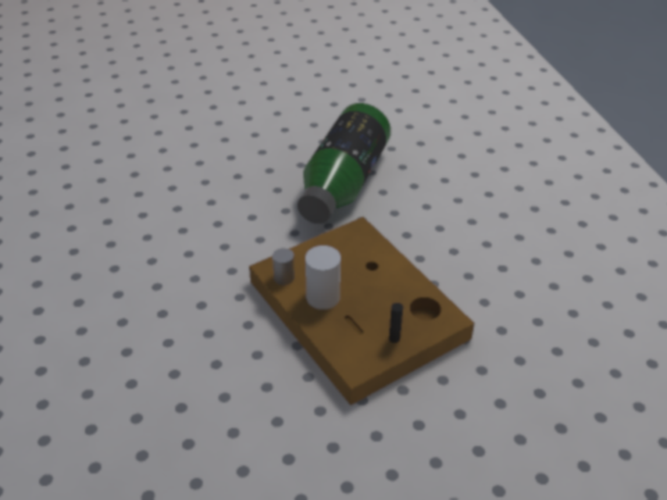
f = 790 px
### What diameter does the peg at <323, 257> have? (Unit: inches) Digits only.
1.0

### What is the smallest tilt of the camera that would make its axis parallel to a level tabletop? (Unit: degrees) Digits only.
43

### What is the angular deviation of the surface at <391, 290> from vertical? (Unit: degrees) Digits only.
90

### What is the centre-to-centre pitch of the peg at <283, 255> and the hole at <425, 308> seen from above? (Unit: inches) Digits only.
4.4

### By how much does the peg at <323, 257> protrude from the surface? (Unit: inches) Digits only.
1.6

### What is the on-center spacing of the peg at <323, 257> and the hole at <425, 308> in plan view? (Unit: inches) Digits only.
3.1

